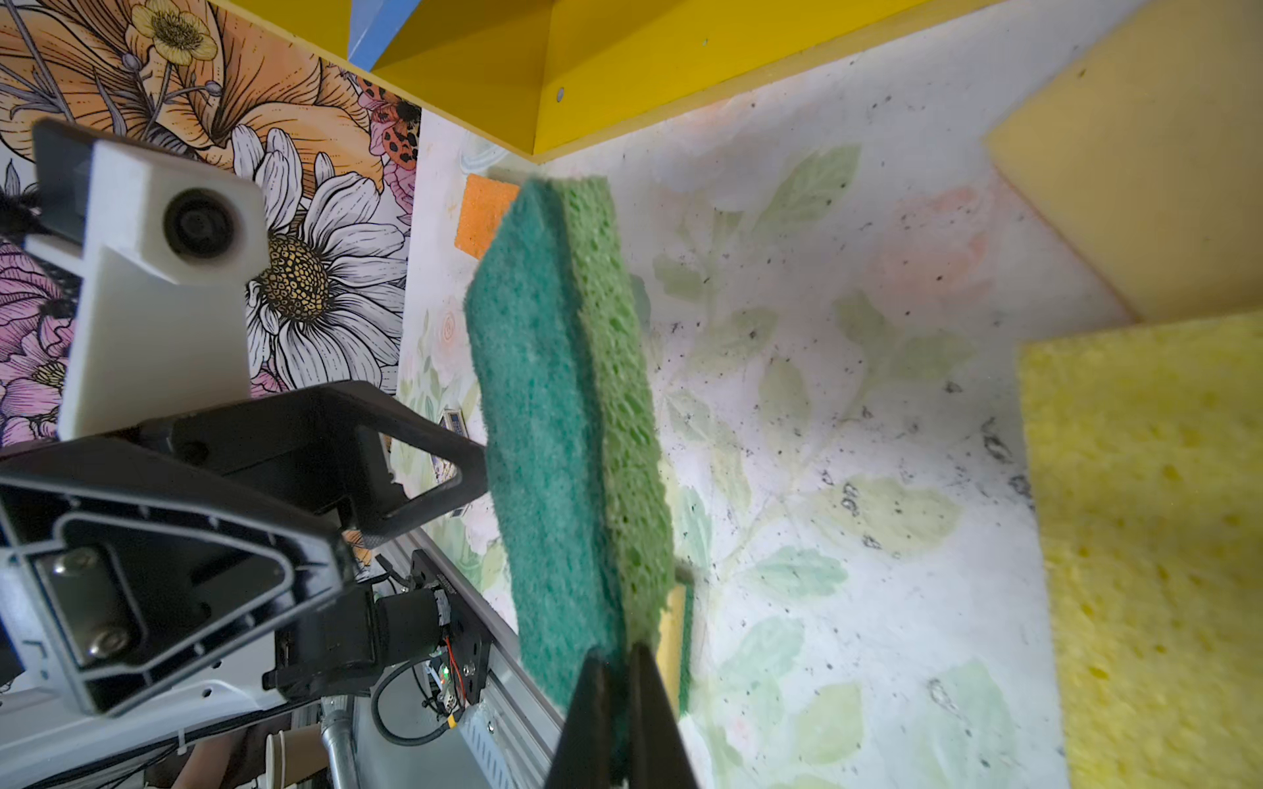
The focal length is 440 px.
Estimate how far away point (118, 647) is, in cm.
11.0
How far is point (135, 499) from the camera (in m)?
0.100
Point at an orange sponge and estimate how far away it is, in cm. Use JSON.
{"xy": [489, 195], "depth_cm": 39.9}
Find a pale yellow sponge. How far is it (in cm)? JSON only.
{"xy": [1142, 404], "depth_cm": 10.2}
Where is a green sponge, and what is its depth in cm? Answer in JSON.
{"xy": [550, 308], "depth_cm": 9.4}
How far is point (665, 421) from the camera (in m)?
0.260
